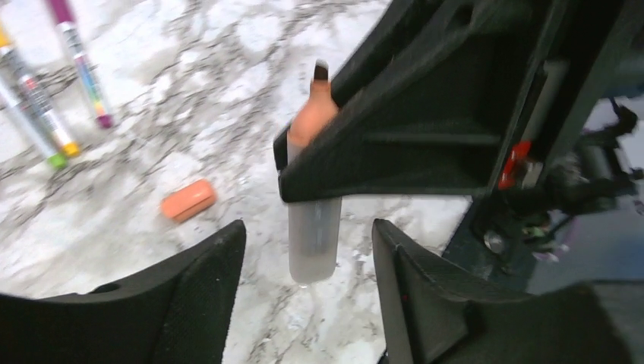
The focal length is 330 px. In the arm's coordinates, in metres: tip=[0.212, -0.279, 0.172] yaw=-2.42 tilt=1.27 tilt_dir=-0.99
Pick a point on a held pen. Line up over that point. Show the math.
Held pen: pixel (312, 243)
Going straight down, the gripper lands at: (309, 227)
Gap right in the image ≈ 0.001 m
Gap up in the image ≈ -0.008 m
Image right, in the arm's axes = (cos(yaw), sin(yaw)) = (cos(-2.42), sin(-2.42)) = (-0.751, -0.661)
Image up, in the arm's axes = (-sin(yaw), cos(yaw)) = (0.661, -0.751)
Move = gap right × image right + gap up × image up = 0.001 × (-0.751, -0.661) + (-0.008) × (0.661, -0.751) = (-0.006, 0.005) m
Goal = tip + move = (0.212, -0.279) + (-0.006, 0.005) = (0.206, -0.274) m
Length of the move = √((-0.006)² + 0.005²) = 0.008 m
Lined up to begin with (within 0.02 m)? 0.008 < 0.02, so yes
